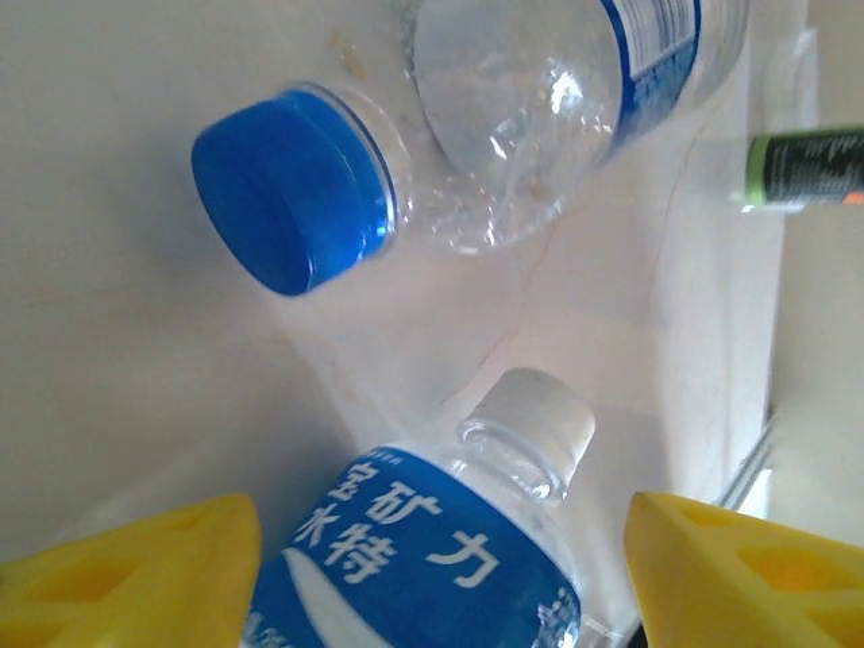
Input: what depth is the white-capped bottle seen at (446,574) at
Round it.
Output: 9 cm
